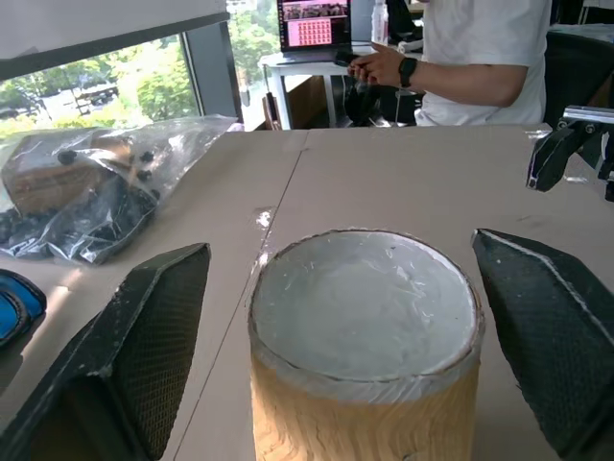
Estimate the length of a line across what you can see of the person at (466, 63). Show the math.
Real size ≈ 42.0 cm
Endpoints: (351, 63), (544, 63)
Size in the image = 544 - 351 = 193 px
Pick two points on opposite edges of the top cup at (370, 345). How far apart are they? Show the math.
Real size ≈ 5.0 cm
Endpoints: (250, 345), (481, 345)
Size in the image = 481 - 250 = 231 px
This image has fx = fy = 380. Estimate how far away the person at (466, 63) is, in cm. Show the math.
Depth = focal length * real size / size in the image = 380 * 42.0 / 193 = 82.7 cm
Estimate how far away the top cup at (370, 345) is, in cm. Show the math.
Depth = focal length * real size / size in the image = 380 * 5.0 / 231 = 8.2 cm
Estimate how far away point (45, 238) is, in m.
0.380
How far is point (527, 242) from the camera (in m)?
0.083
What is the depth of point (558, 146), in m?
0.250
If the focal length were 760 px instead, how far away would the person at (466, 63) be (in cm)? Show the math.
Depth = focal length * real size / size in the image = 760 * 42.0 / 193 = 165.4 cm
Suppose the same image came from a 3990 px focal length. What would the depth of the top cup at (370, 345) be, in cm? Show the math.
Depth = focal length * real size / size in the image = 3990 * 5.0 / 231 = 86.4 cm
